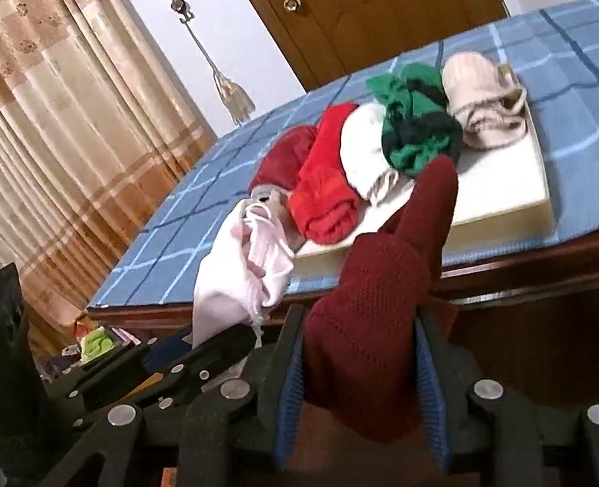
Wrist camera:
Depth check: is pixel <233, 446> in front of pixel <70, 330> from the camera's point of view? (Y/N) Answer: Y
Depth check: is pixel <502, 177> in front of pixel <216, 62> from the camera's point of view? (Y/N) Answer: Y
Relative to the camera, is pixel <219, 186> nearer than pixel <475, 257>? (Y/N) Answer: N
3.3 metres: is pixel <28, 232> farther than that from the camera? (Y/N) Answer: N
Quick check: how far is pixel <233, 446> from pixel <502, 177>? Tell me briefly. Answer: The vector from pixel <233, 446> to pixel <502, 177> has a length of 0.286 metres.
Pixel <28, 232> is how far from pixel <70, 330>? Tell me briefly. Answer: The distance from pixel <70, 330> to pixel <28, 232> is 0.777 metres.
